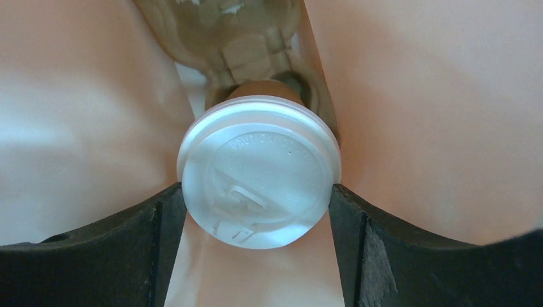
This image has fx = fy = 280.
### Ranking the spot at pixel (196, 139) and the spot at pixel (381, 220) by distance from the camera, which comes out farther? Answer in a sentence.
The more distant is the spot at pixel (196, 139).

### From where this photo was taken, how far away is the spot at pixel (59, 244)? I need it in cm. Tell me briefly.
Somewhere near 6.8 cm.

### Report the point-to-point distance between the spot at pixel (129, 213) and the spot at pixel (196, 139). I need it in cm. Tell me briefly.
About 4.4 cm.

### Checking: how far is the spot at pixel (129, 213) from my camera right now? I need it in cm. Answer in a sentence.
I'd say 9.9 cm.

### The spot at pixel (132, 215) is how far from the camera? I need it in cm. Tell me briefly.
Estimated at 9.6 cm.

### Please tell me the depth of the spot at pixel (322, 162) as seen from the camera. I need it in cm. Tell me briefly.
About 13.3 cm.

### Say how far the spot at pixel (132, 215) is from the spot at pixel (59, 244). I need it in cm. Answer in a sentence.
They're about 2.9 cm apart.

